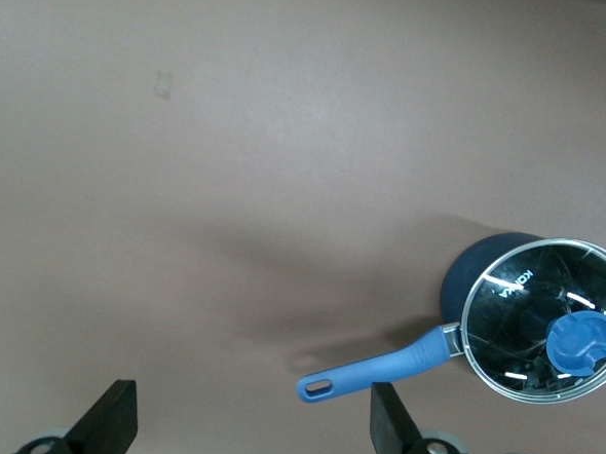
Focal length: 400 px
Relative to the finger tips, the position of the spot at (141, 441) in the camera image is lower.
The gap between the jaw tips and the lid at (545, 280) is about 33.7 cm.
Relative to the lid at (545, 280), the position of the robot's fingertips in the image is lower.
